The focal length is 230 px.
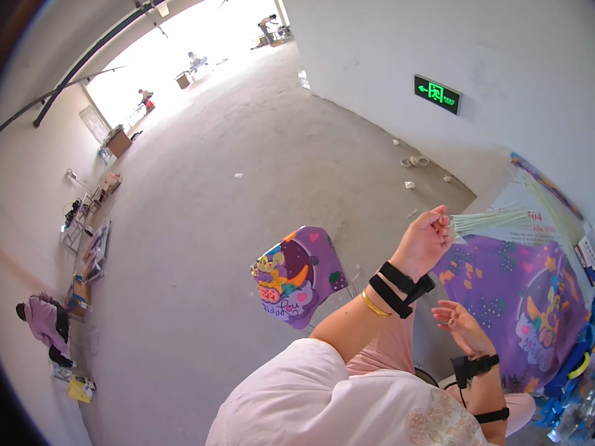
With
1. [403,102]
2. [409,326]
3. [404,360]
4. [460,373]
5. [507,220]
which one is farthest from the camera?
[403,102]

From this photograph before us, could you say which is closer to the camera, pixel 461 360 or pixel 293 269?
pixel 461 360

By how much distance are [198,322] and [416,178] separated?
1740mm

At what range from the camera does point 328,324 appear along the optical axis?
0.362 m

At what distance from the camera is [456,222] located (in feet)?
2.219

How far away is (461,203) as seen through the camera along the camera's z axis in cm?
118.3

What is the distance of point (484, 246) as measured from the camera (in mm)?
582

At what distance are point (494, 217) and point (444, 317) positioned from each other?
510 mm

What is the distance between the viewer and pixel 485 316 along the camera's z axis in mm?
481

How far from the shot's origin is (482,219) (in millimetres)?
638

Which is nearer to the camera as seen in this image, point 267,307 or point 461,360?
point 461,360

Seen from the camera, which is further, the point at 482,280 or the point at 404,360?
the point at 482,280

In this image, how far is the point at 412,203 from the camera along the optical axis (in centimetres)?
129.8

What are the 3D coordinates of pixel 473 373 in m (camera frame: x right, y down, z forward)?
(0.344, 0.309, 0.281)

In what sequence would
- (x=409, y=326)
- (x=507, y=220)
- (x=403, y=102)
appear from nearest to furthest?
(x=409, y=326)
(x=507, y=220)
(x=403, y=102)

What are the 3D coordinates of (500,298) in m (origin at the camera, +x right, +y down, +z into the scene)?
(0.637, 0.245, 0.484)

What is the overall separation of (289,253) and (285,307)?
205mm

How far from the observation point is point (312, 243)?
0.837m

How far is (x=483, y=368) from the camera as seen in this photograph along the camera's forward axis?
26.7 centimetres

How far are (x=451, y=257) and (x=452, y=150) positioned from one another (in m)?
0.929

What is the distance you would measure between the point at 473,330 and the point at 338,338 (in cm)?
27.3

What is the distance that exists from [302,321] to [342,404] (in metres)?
0.597

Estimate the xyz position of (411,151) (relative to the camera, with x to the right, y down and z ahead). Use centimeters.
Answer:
(85.0, -55.3, 151.9)
